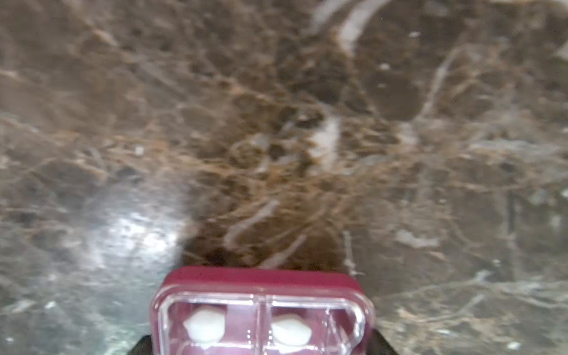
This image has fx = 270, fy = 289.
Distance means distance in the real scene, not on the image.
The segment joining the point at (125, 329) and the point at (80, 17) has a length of 0.101 metres.
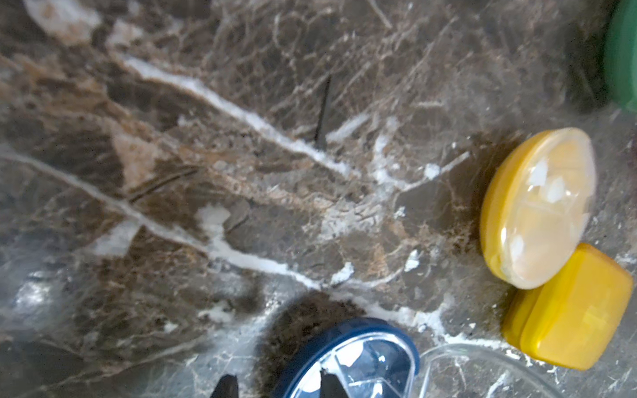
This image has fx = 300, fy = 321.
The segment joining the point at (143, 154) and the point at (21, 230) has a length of 0.037 metres.
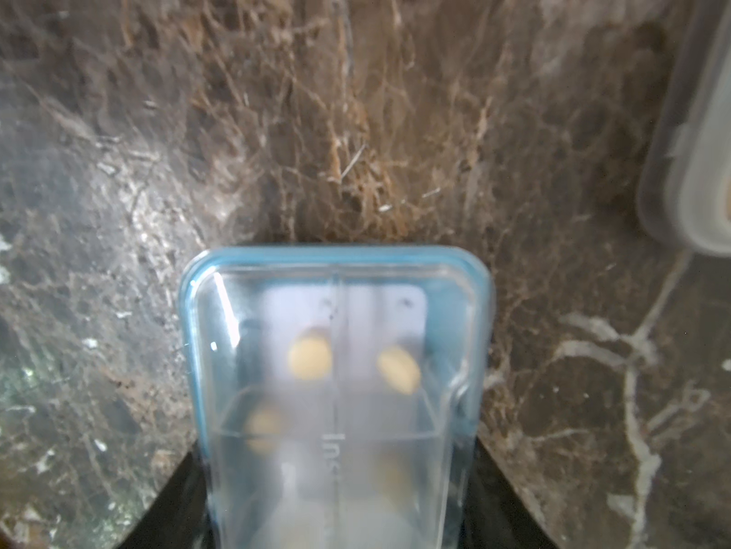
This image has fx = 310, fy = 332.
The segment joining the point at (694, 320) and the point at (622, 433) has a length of 0.039 metres.
